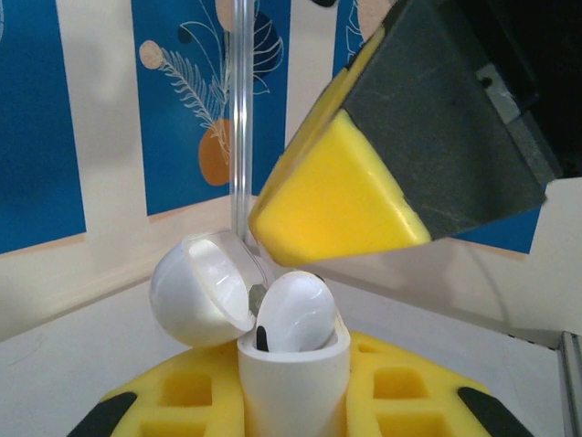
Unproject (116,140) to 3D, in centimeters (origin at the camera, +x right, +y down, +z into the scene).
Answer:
(-31.4, -14.1, 64.3)

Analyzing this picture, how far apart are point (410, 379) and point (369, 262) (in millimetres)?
752

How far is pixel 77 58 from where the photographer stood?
1.842 ft

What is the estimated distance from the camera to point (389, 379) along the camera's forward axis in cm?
6.8

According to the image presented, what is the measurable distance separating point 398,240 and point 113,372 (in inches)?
20.53

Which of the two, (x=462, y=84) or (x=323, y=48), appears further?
(x=323, y=48)

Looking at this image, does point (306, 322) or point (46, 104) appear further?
point (46, 104)

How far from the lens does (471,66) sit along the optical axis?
7.7 cm

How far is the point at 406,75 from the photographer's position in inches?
2.91

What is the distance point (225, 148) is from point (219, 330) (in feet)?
2.83

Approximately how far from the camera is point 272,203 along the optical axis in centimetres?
8.7

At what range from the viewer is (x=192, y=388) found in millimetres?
68

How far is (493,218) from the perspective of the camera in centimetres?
8.1

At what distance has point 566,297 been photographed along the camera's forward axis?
24.08 inches

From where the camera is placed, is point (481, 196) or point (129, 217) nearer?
point (481, 196)

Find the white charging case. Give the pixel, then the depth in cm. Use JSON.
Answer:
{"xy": [292, 384], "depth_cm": 5.7}

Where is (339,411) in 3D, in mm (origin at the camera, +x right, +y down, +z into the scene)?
(8, 33, 60)

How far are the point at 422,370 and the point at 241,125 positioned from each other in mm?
872

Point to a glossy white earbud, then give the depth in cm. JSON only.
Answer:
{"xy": [295, 310], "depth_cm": 6.5}
